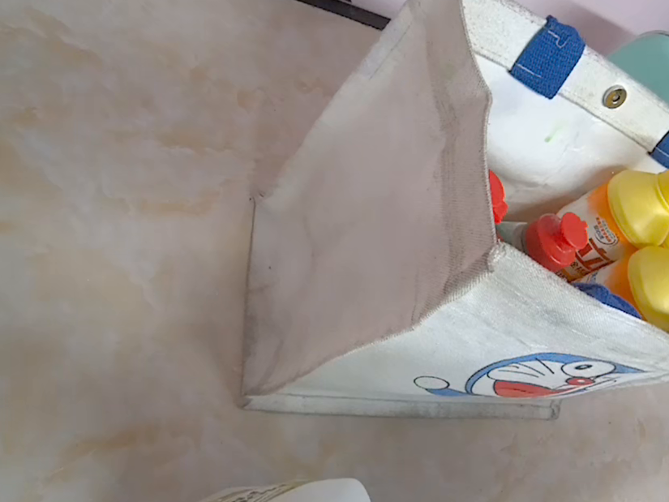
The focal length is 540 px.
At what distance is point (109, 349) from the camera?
1.145ft

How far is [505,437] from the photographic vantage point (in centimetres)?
47.2

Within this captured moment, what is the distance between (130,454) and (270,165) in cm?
22.3

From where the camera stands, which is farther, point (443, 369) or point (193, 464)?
point (193, 464)

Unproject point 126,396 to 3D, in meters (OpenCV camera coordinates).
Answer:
(-0.120, 0.081, 0.343)

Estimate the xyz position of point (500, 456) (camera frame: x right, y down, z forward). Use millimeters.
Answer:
(150, 171, 461)

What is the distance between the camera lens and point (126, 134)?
1.325ft

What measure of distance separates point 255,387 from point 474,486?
0.21 m

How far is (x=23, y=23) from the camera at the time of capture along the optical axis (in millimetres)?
399

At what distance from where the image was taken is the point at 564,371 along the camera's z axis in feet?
1.02

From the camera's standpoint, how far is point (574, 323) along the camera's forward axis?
0.23 meters

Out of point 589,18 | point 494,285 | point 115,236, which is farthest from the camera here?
point 589,18

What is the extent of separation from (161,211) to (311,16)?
9.95 inches

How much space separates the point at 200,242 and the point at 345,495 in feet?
0.73

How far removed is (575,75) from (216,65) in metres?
0.28

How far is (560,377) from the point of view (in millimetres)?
322

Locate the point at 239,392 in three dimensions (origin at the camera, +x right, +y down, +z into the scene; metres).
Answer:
(-0.060, 0.089, 0.375)

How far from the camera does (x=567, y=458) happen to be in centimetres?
50.0

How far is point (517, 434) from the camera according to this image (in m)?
0.48

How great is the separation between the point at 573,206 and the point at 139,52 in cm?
33.6

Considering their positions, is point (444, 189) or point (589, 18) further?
point (589, 18)

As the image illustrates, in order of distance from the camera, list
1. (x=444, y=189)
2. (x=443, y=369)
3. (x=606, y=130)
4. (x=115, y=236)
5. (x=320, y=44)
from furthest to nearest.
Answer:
(x=320, y=44), (x=115, y=236), (x=606, y=130), (x=443, y=369), (x=444, y=189)

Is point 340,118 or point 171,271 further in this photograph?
point 171,271
